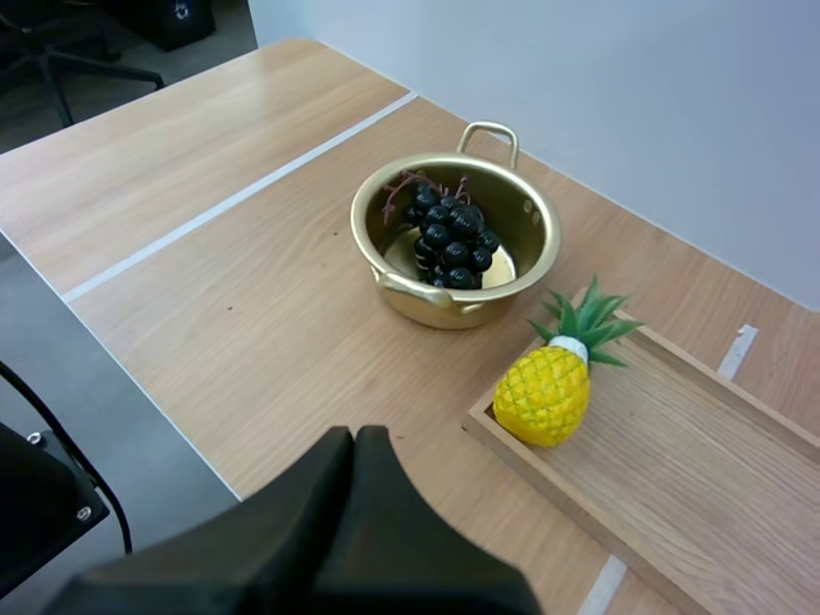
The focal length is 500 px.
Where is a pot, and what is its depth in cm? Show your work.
Pixel: (519, 214)
Endpoints: (420, 154), (499, 315)
Apparent size = √((499 - 420)² + (315 - 154)²) = 179 px
Actual size ≈ 15.9 cm
Depth = focal length · actual size / apparent size = 500 · 15.9 / 179 = 44.4 cm
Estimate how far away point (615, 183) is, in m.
0.512
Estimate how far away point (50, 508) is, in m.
0.298
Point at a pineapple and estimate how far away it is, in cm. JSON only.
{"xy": [542, 393], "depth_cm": 31.1}
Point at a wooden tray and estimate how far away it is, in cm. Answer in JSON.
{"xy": [687, 477], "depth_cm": 34.3}
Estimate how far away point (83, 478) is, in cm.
33.4
